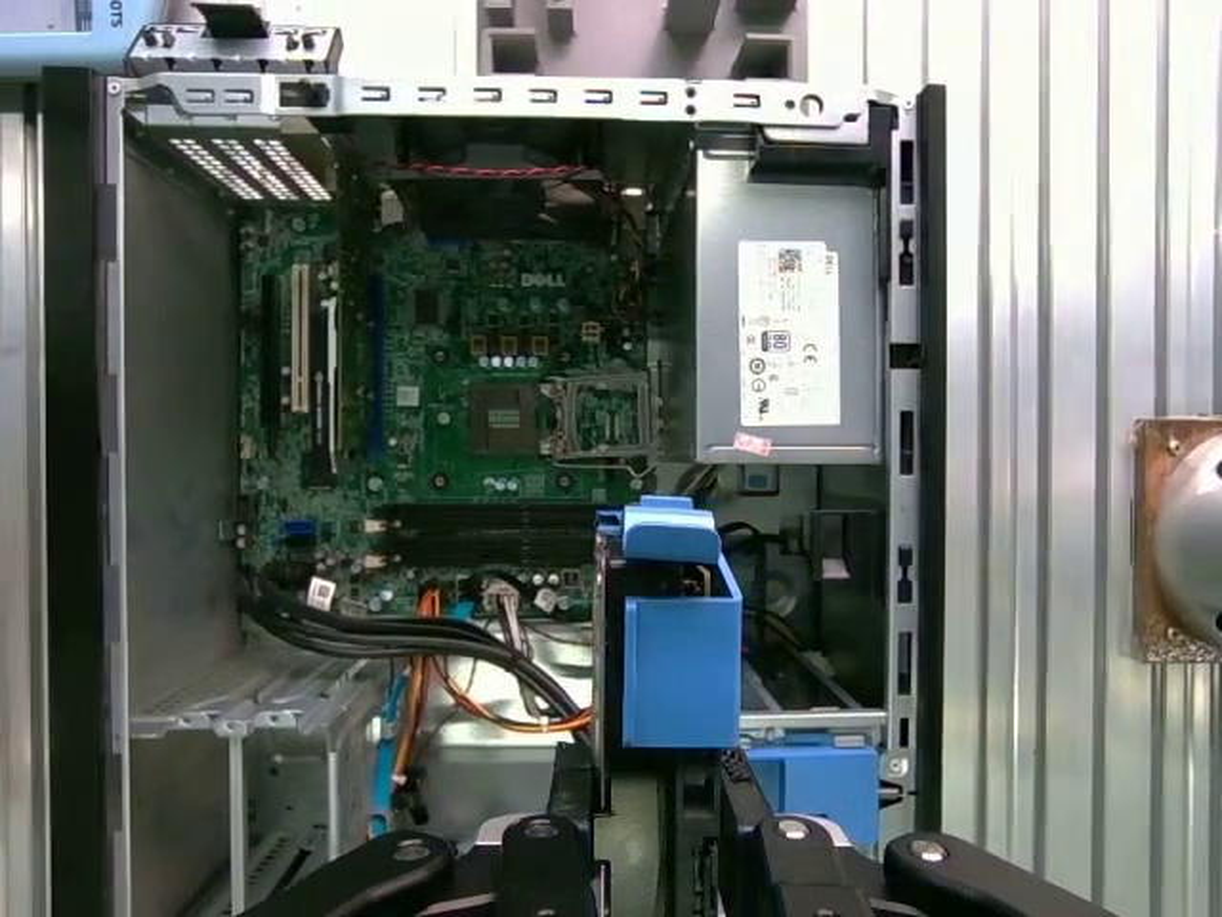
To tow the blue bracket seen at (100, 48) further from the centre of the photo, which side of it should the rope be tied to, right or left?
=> left
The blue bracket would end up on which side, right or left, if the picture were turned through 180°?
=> right
